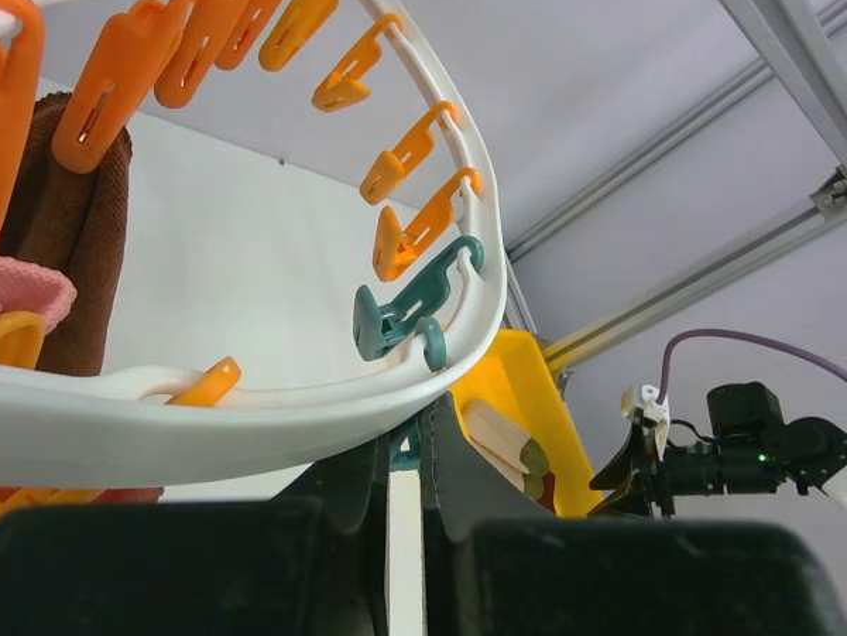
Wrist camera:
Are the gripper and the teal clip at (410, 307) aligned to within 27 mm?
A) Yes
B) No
A) Yes
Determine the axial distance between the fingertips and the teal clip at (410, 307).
0.8 in
